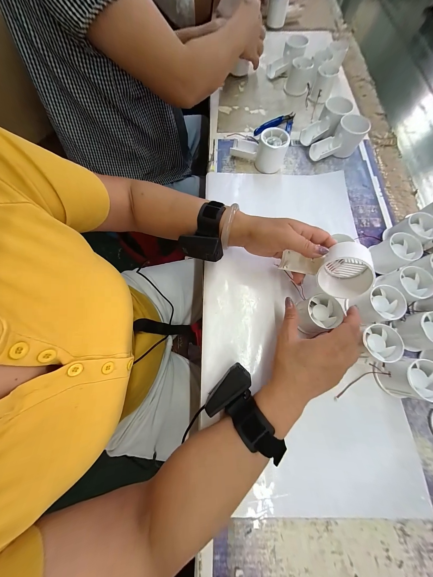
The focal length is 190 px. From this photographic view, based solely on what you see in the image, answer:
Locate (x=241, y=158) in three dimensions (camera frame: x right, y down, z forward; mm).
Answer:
(55, -288, 416)

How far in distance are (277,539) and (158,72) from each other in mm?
724

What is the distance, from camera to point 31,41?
12.78 inches

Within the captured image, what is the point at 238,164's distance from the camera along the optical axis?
0.417 metres

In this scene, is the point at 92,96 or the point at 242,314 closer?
the point at 242,314

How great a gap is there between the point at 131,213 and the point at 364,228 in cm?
43.4

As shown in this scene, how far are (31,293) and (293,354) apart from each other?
0.274 m

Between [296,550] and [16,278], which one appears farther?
[296,550]

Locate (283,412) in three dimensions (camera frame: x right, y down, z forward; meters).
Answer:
(0.075, 0.140, 0.211)

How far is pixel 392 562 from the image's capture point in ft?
0.716

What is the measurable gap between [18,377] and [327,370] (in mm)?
301

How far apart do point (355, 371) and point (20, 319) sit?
1.326 feet

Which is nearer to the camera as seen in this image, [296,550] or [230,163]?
[296,550]

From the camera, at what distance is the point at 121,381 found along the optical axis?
0.223 metres

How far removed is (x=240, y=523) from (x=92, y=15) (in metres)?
0.724

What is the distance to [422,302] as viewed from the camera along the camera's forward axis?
0.305 meters

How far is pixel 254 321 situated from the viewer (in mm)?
308

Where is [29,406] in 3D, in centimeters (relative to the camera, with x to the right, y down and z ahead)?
(-15.5, 9.8, 15.5)

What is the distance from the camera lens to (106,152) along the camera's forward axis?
49.7cm

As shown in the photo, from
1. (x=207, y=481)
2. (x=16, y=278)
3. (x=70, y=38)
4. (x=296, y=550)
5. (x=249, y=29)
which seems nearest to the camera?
(x=16, y=278)

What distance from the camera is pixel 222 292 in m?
0.324

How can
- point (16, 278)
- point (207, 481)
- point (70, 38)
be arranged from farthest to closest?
point (70, 38) → point (207, 481) → point (16, 278)

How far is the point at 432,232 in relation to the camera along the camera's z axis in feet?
1.041
